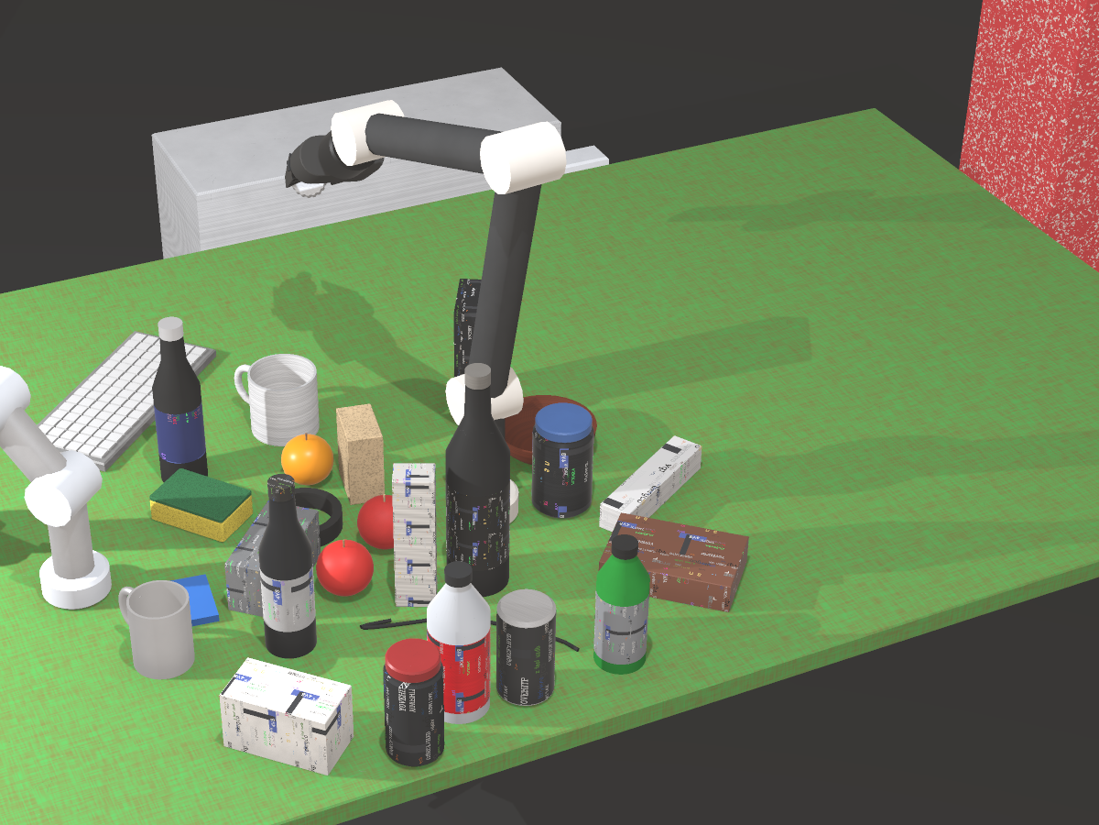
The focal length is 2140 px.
Prompt: the bottle at <622, 610> further than 12 ft from cam
Response: no

Prompt: Depth check: is the surface at <147, 380> in front of the mug at <158, 628> from the camera's point of view?
Response: no

Prompt: Guess how far the box at <652, 482> is from the lens. (in feet) A rough figure will do. Leave out the unit.
Response: 9

Prompt: Find the distance between the mug at <158, 628> and the box at <652, 482>. (in feet) A rough figure will do. Leave out the unit.
Response: 2

Prompt: Note to self: check how much farther the surface at <970, 142> is from the camera than the surface at <713, 557>. (in feet) A rough figure will do. Leave out the unit.
Response: 7

Prompt: The surface at <257, 740> is how far from the camera? (in feet) A rough figure will do. Leave out the unit.
Response: 8

Prompt: Report the depth value at the surface at <551, 462>. (in feet) A rough figure will do. Leave out the unit.
Response: 9

